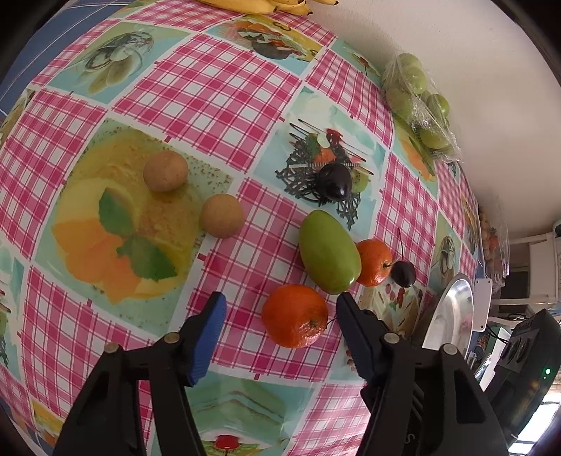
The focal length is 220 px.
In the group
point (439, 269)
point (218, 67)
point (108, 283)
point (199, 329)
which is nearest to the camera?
point (199, 329)

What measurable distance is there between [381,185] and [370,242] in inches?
3.21

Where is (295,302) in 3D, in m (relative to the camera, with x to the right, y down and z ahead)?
(0.009, 0.034, 0.116)

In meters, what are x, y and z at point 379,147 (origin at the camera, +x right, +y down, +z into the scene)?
(0.111, -0.104, 0.204)

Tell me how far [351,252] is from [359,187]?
8.2 centimetres

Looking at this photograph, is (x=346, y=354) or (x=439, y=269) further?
(x=439, y=269)

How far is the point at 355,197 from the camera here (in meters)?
0.181

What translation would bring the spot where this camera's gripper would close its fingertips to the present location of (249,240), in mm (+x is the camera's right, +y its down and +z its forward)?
(-19, -35, 9)

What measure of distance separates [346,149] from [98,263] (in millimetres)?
218

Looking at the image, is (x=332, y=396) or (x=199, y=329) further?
(x=332, y=396)

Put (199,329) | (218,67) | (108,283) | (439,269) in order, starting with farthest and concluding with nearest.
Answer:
(439,269) → (218,67) → (108,283) → (199,329)

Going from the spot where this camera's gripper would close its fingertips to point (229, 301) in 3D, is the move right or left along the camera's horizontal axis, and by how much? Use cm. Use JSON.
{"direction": "left", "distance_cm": 3.1}

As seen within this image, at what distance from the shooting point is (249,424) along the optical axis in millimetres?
121

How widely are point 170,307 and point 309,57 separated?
0.927ft

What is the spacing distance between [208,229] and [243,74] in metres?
0.143

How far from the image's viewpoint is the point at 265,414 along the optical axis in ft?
0.419

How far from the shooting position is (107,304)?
9.7cm

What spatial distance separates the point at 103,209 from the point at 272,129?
5.33 inches

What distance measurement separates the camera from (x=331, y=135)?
0.177 metres

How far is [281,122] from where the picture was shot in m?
0.157

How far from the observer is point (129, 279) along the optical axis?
4.13 inches

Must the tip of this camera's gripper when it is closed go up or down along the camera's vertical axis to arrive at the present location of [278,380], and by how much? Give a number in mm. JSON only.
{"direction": "down", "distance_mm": 68}

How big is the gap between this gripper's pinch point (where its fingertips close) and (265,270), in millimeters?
21

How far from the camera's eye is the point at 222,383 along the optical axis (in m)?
0.120

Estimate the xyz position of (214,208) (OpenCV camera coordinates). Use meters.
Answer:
(-0.036, -0.018, 0.114)

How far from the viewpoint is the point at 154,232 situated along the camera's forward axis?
0.376 ft

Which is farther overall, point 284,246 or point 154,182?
point 284,246
